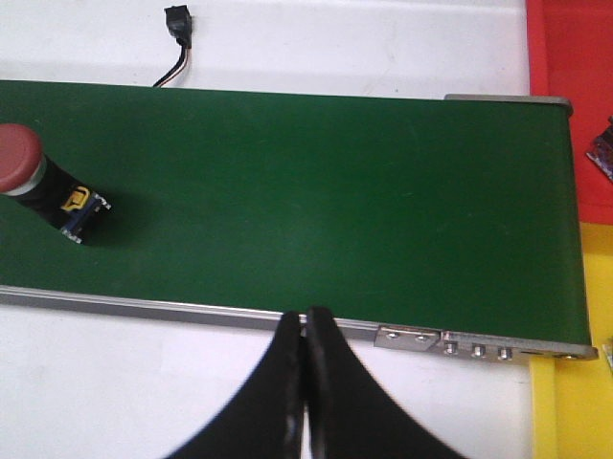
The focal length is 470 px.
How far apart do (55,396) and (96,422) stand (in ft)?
0.119

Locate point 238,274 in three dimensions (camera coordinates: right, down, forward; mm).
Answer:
(-38, 33, 278)

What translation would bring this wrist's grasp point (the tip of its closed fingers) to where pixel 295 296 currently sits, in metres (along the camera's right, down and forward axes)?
(-0.007, 0.013, 0.154)

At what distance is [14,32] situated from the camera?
18.10 inches

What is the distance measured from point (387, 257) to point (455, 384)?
105mm

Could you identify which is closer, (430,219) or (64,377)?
(430,219)

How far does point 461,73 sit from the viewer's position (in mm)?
399

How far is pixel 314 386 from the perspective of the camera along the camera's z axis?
0.087 metres

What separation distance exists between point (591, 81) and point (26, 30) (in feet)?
1.678

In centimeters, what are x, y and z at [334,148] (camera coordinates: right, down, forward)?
(2.0, -4.5, 30.3)

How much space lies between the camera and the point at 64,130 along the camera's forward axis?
325 millimetres

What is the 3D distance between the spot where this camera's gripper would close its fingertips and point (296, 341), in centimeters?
2.2

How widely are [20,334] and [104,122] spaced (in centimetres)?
16.8

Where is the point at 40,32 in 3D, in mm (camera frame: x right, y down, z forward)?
(-252, -178, 457)

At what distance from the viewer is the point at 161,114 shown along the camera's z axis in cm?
32.4

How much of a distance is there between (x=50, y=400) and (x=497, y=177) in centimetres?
33.1

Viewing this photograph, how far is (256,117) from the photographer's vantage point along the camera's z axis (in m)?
0.317

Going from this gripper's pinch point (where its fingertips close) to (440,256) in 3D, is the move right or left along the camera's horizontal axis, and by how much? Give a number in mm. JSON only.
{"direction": "right", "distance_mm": 76}

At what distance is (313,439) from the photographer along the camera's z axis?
0.307 ft

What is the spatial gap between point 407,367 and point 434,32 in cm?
28.6

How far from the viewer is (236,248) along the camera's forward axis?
0.932 ft

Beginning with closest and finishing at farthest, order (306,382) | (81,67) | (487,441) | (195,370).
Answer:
(306,382), (487,441), (195,370), (81,67)

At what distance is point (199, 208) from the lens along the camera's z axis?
0.296 metres

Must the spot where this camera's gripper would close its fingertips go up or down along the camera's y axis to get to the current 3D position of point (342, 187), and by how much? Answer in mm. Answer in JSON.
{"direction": "up", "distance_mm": 51}

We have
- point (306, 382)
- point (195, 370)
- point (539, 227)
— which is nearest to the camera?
point (306, 382)

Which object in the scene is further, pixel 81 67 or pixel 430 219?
pixel 81 67

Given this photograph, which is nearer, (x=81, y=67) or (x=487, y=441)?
(x=487, y=441)
